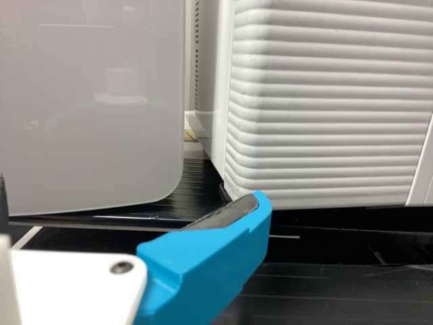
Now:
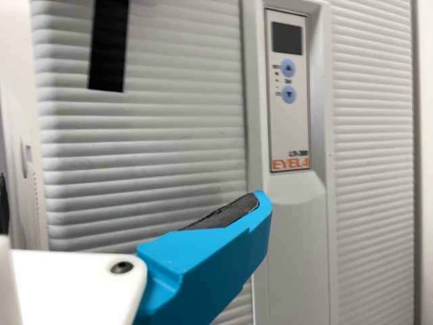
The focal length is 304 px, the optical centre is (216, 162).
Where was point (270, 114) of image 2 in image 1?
out of view
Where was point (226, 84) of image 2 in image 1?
out of view
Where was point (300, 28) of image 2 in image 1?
out of view
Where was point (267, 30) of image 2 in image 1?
out of view
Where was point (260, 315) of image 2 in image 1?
out of view
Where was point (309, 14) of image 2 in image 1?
out of view
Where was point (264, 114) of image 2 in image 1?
out of view
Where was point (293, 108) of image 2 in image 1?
out of view
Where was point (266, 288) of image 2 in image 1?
out of view
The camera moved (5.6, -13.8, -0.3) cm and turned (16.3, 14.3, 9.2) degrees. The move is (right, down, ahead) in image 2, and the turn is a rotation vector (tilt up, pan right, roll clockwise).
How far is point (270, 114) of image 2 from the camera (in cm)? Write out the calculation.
In image 1: out of view, so can't triangulate
Depth ≈ 18.8 cm
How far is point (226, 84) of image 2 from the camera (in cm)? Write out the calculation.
In image 1: out of view, so can't triangulate
Depth ≈ 17.5 cm
